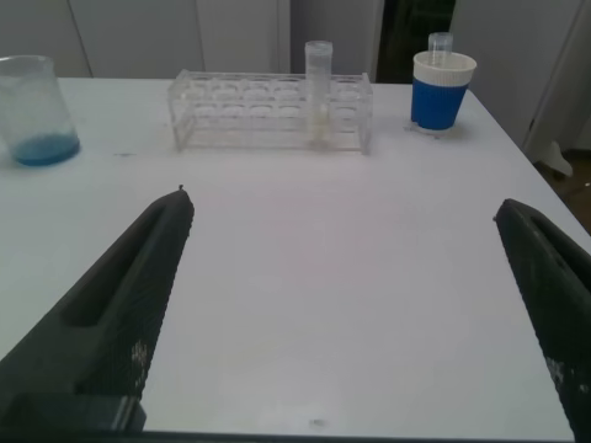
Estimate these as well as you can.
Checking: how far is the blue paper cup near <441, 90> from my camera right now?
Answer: Approx. 0.491 m.
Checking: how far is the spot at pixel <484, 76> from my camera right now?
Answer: Approx. 1.501 m.
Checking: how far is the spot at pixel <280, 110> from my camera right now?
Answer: Approx. 0.503 m.
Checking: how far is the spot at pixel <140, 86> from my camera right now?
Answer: Approx. 0.667 m.
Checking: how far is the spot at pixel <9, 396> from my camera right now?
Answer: Approx. 0.063 m.
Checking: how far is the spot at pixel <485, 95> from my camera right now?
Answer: Approx. 1.539 m.
